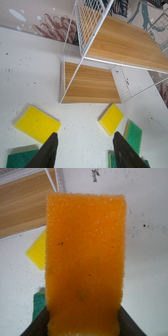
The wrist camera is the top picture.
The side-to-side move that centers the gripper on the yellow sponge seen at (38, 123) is 13.9 cm left.
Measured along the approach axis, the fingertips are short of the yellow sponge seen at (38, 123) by 14.1 cm.
